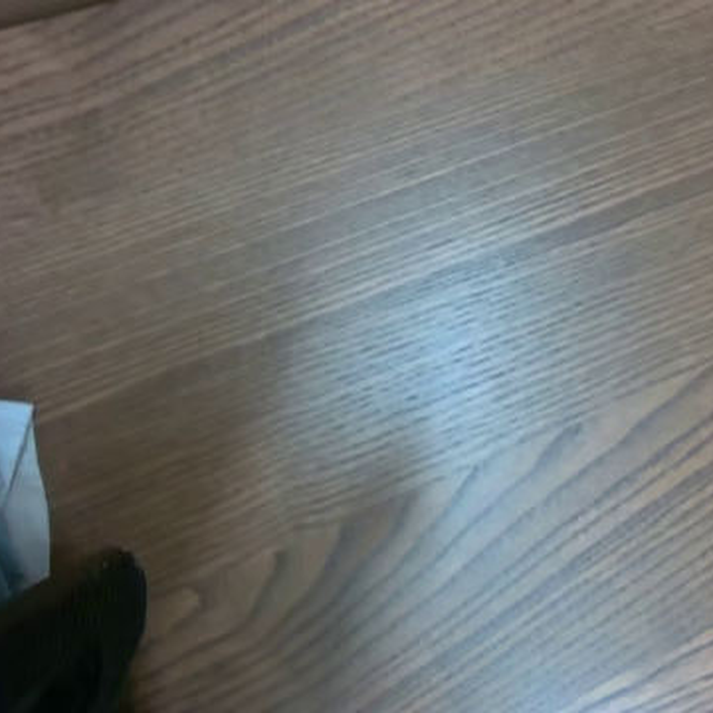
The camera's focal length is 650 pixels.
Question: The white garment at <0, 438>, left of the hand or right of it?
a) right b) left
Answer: b)

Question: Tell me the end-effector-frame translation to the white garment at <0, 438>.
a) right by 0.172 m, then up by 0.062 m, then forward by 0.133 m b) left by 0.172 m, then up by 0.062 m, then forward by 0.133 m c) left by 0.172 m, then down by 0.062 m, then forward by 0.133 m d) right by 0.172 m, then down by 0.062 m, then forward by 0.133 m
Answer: c)

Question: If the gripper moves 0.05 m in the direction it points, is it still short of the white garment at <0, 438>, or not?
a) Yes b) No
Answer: a)

